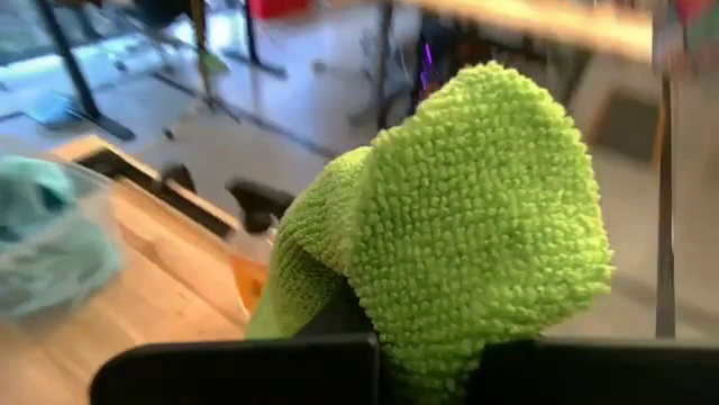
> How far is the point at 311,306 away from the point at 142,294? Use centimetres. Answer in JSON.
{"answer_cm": 52.8}
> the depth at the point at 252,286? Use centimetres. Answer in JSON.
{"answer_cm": 44.8}
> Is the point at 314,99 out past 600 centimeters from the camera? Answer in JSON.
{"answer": false}
